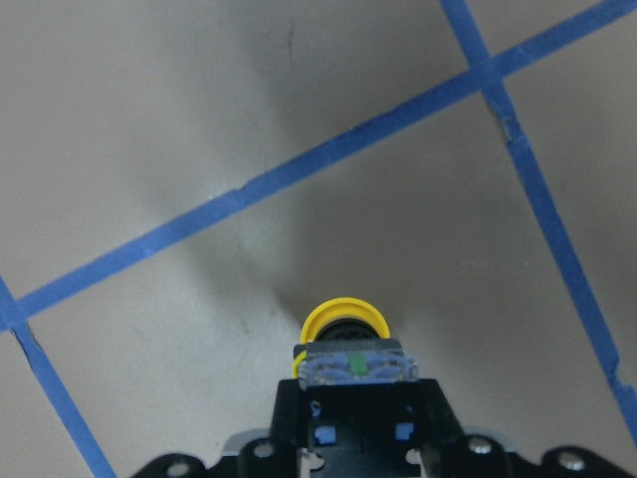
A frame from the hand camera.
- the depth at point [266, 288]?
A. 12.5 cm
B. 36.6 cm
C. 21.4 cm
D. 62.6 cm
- C
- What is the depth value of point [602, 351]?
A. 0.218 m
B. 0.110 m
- A
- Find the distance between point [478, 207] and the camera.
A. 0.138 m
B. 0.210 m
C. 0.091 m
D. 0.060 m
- B
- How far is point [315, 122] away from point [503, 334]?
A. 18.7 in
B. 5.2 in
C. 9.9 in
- B
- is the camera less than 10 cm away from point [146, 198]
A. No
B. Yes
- A
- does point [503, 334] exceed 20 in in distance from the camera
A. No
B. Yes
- A
